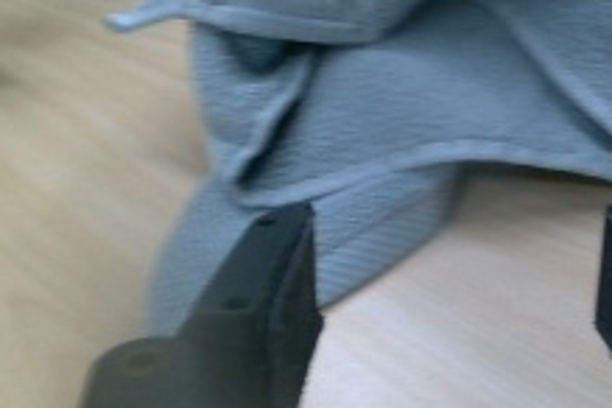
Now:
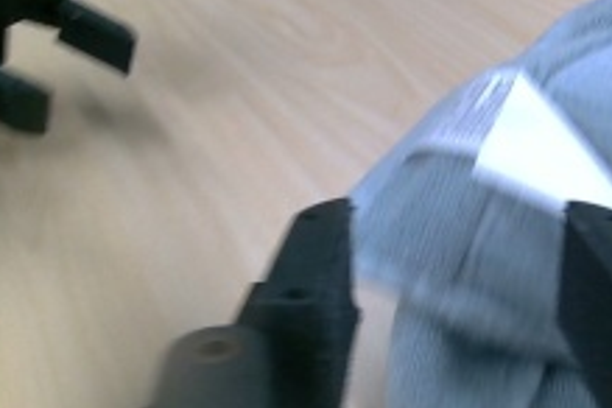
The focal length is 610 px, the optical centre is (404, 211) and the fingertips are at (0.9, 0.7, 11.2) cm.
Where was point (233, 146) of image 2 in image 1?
[89, 72]
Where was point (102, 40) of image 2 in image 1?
out of view
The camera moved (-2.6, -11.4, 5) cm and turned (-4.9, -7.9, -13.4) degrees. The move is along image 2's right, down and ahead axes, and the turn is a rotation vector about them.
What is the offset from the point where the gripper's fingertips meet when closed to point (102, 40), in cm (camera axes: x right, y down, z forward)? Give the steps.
In image 1: out of view, so can't triangulate
Depth by eye ≈ 29.2 cm
Right of the camera ≈ -14.6 cm
Down from the camera ≈ -8.3 cm
Offset = (right, down, depth) - fingertips = (-14.6, -8.3, 29.2) - (0.9, 0.7, 11.2) = (-15.5, -9.0, 18.0) cm
Would closing now pinch that exact spot? no
